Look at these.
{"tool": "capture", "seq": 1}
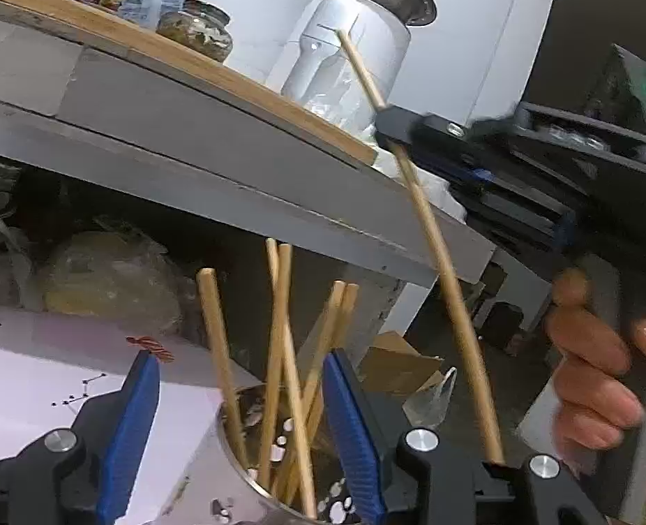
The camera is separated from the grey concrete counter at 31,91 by 9 in.
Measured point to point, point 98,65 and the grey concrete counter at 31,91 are 2 in apart.
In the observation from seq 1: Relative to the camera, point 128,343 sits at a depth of 18 in.
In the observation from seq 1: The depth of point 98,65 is 10 in.
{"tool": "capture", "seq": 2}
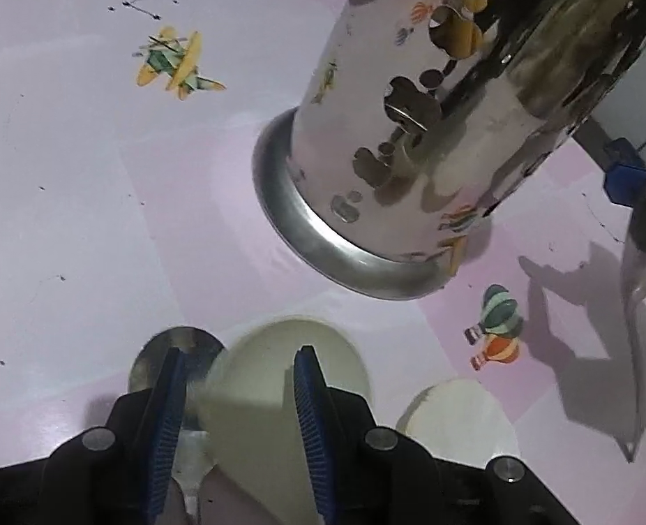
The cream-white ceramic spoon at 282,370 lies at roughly 5 in from the camera.
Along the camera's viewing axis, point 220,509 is 5 in out.
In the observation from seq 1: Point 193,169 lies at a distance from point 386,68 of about 22 in.
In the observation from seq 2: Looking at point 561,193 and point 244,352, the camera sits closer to point 244,352.
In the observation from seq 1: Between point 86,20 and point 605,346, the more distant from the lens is point 86,20.
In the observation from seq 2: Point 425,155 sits 5 in from the camera.
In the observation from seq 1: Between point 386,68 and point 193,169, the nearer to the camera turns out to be point 193,169.
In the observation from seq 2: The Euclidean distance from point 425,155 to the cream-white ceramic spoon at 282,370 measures 3 in.
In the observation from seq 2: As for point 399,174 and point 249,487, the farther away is point 399,174.
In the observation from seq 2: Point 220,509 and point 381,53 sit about 6 in from each other.
